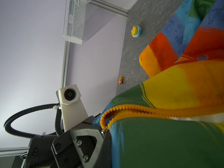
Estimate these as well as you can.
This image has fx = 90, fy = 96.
- Which is further into the scene, point <86, 156> or point <44, 75>? Reply in plain English.
- When point <86, 156> and point <44, 75> are compared by camera distance, the farther is point <44, 75>.
- Looking at this photo, what's the depth of point <3, 78>? Report lengths in inches. Reply in plain English.
- The z-distance from the camera to point <3, 78> is 22.5 in.
- I need to know which of point <164, 59> and point <80, 62> is farther from the camera. Reply in plain English.
- Ranking point <164, 59> and point <80, 62> by depth, the farther comes out as point <80, 62>.
